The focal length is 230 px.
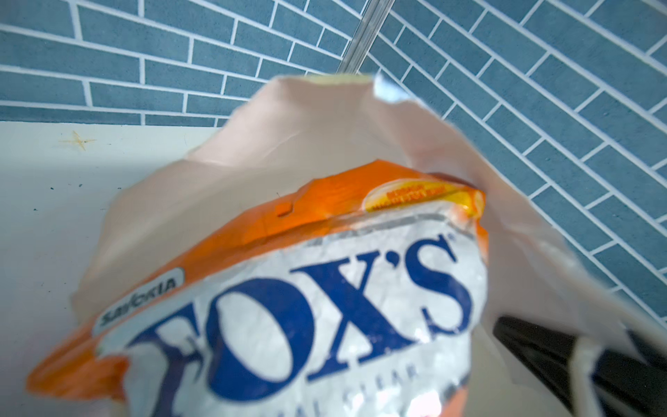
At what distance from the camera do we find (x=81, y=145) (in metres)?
0.293

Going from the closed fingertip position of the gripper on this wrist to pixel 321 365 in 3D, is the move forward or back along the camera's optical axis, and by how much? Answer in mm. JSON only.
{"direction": "back", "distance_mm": 45}

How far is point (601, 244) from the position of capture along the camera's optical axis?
1.259 ft

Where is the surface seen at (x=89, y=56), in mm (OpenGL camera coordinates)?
(-281, 193, -281)

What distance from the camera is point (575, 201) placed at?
39.0 cm

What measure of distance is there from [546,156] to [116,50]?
0.653 metres

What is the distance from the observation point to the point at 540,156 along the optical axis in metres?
0.404

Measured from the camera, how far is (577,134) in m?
0.372

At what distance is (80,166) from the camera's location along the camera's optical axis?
0.917 ft

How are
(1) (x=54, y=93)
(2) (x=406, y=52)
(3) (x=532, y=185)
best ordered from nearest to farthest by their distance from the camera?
(1) (x=54, y=93), (3) (x=532, y=185), (2) (x=406, y=52)

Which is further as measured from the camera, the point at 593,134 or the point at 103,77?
the point at 593,134

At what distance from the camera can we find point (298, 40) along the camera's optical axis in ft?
1.452

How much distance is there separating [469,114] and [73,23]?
588 millimetres

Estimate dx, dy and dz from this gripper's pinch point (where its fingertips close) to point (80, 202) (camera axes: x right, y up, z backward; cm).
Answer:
(-26.9, 7.8, -16.4)

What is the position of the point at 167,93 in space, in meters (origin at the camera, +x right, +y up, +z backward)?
(-0.245, 0.195, -0.365)

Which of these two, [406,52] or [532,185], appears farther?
[406,52]

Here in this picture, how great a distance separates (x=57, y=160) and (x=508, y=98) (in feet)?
2.181

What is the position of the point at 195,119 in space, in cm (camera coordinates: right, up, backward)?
(-23.4, 18.3, -42.3)

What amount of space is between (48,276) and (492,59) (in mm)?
665

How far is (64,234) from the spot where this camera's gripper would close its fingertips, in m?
0.300

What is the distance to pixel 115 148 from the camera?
0.314 m

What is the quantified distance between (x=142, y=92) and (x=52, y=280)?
10.39 inches

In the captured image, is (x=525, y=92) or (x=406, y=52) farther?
(x=406, y=52)

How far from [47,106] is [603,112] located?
0.761 meters

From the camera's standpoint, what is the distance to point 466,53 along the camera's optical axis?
0.435 meters

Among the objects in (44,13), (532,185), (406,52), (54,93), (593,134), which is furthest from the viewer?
(406,52)

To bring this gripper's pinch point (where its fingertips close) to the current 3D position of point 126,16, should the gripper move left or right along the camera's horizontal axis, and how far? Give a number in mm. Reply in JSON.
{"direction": "left", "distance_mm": 232}
